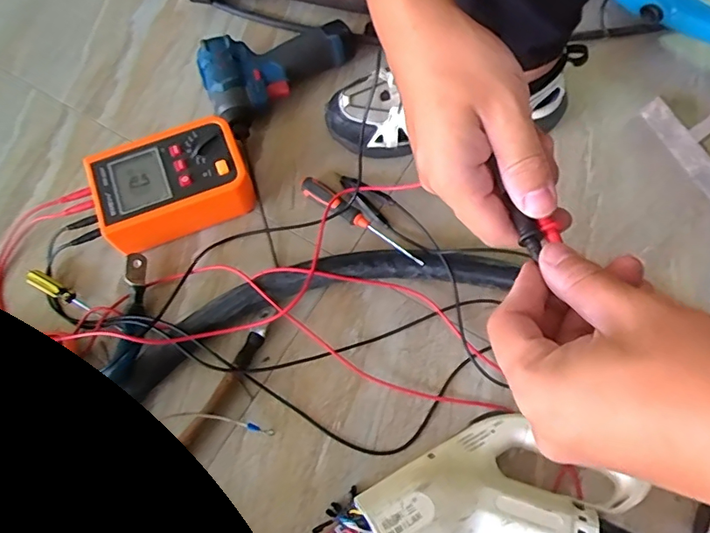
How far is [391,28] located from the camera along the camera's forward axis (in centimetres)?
26.6

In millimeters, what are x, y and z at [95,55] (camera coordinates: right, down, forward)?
(-352, -286, 684)

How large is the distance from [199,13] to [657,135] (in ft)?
2.036

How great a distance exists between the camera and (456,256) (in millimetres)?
521

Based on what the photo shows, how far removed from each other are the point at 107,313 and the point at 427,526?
1.241 ft

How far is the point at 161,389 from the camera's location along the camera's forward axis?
51.3cm

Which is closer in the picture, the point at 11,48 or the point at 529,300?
the point at 529,300

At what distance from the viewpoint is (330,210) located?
55.6cm

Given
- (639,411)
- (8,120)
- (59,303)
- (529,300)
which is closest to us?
(639,411)

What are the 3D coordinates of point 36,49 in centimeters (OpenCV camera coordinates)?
(-43.4, -29.5, 68.5)

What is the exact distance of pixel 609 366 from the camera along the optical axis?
18.2cm

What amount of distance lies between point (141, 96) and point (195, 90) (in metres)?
0.069

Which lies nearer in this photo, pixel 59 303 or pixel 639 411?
pixel 639 411

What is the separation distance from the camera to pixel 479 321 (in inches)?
20.97

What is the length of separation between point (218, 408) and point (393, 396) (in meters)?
0.175

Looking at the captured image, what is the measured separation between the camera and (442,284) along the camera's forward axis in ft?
1.785

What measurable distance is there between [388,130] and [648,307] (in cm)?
41.6

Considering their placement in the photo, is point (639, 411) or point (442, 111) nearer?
point (639, 411)

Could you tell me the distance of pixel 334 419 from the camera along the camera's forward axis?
0.502 m

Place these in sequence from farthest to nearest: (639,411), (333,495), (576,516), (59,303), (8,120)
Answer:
(8,120)
(59,303)
(333,495)
(576,516)
(639,411)

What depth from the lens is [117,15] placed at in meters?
0.710

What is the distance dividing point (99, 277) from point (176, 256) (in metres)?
0.091

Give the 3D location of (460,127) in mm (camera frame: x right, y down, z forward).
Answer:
(52, -68, 246)
